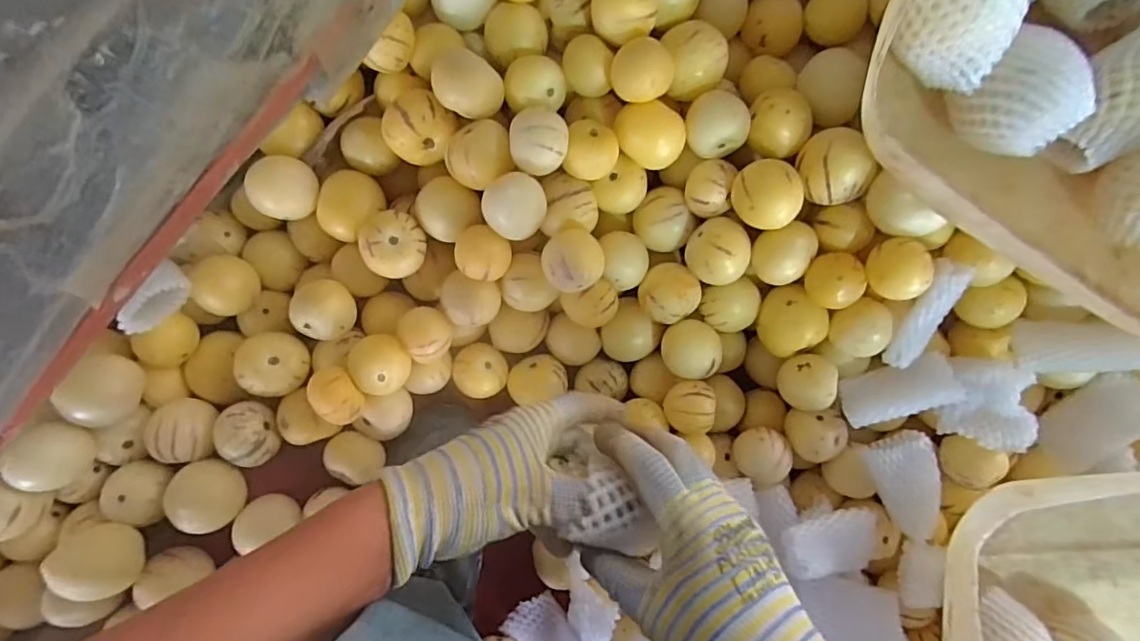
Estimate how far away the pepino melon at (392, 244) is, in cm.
45.3
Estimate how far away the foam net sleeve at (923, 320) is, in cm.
43.2
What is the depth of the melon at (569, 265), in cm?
44.5
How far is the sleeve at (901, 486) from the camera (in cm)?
46.1
